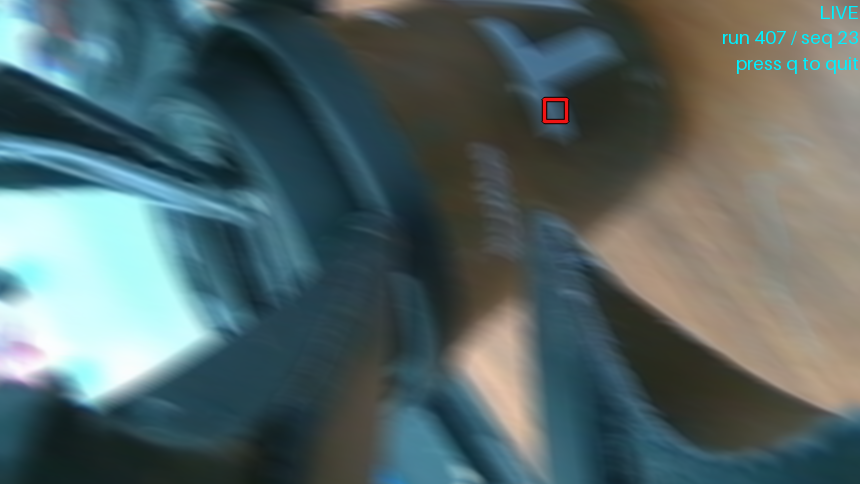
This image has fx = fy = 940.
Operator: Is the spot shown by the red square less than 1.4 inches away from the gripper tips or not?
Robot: nope
